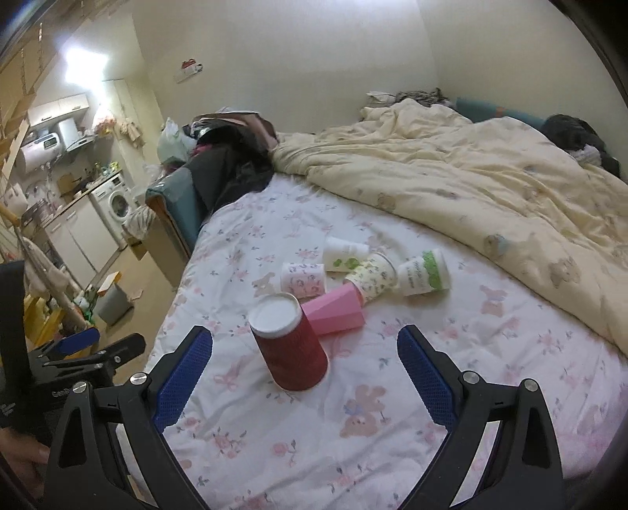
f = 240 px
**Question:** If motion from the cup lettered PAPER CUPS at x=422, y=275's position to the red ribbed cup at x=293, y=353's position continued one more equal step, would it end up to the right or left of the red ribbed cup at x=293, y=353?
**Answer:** Left

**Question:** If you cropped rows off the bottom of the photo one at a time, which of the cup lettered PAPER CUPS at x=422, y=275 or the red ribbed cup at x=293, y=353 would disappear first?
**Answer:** The red ribbed cup

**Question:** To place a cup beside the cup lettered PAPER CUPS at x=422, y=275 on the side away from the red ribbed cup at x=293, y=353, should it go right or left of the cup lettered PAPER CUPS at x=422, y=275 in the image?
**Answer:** Right

